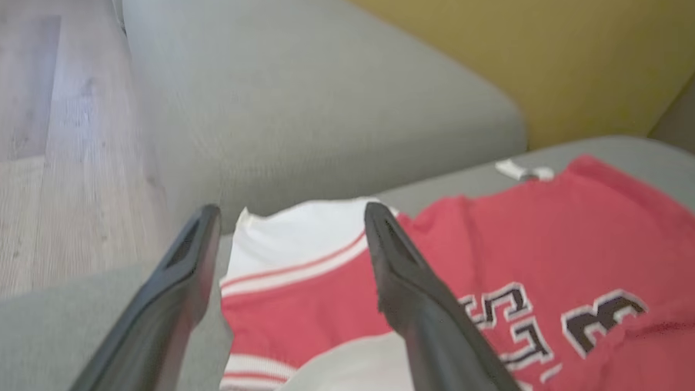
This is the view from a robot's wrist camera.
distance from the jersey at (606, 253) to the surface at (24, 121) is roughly 1287 mm
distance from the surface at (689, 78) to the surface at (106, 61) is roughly 1619 mm
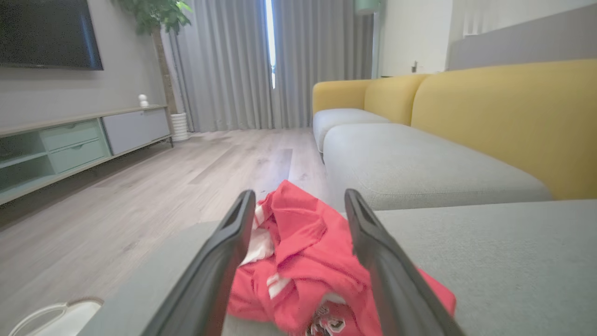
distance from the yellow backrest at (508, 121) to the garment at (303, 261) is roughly 986 mm
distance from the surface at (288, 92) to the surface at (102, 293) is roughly 3268 mm
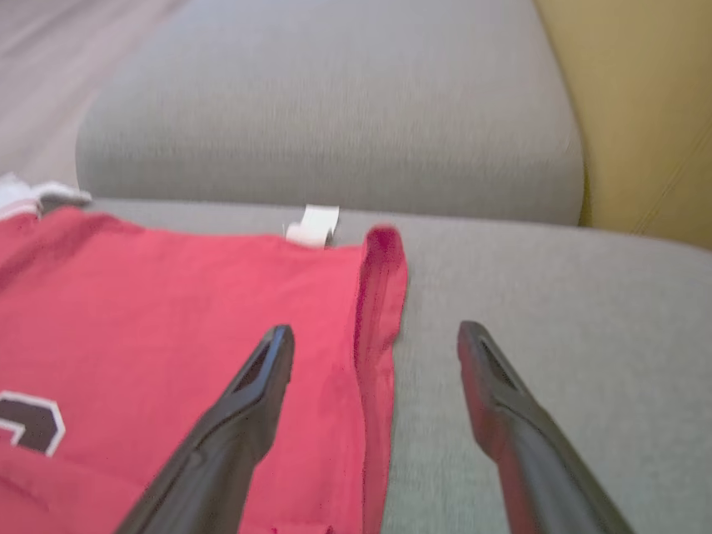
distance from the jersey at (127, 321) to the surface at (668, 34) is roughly 451 mm
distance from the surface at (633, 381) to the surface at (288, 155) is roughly 335 mm
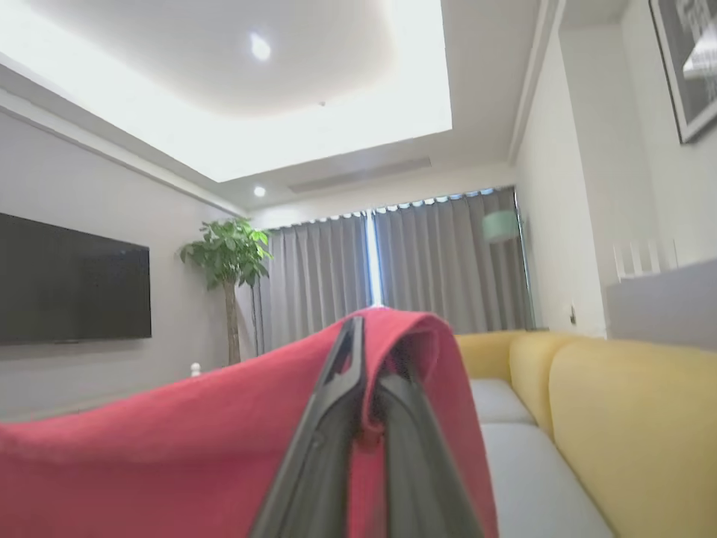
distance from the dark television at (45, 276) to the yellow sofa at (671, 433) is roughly 2802 mm
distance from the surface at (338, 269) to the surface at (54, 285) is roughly 2429 mm
